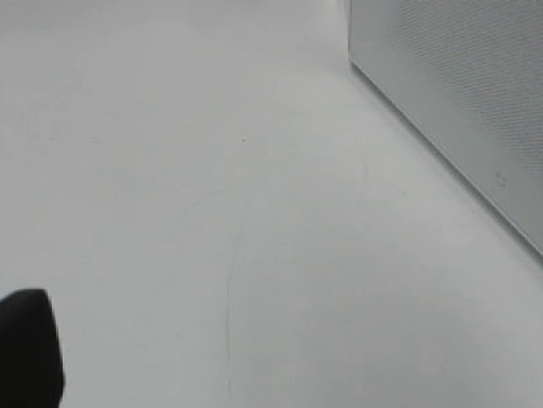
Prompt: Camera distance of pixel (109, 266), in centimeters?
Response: 43.8 centimeters

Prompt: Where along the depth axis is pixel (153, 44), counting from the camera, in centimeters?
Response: 58.3 centimeters

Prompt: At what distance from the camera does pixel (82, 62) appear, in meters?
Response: 0.573 meters

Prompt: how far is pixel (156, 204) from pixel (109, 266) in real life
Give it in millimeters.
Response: 55 millimeters

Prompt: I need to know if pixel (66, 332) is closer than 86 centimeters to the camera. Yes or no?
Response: yes

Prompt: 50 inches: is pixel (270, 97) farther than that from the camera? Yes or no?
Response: no

